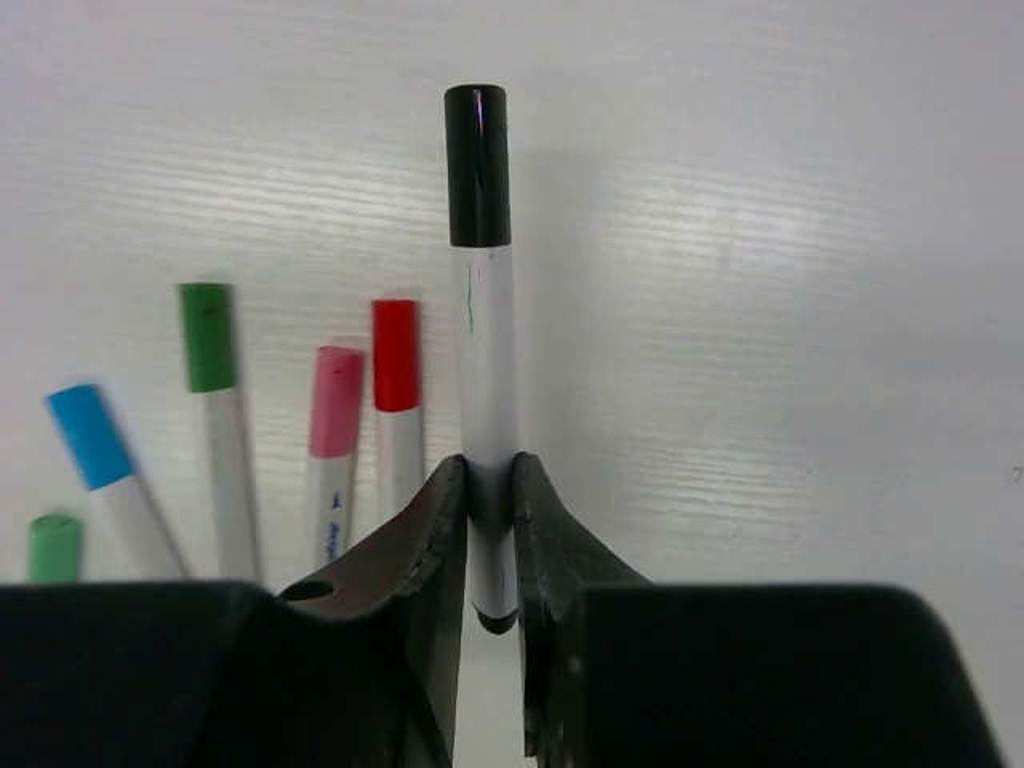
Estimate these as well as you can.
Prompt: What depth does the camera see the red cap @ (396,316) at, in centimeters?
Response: 17.3

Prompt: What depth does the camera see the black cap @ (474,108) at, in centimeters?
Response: 11.6

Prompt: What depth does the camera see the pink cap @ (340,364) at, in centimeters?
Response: 17.7

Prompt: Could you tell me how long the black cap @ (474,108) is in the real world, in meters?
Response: 0.029

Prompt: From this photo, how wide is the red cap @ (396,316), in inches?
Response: 0.5

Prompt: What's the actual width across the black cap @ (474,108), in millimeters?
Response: 11

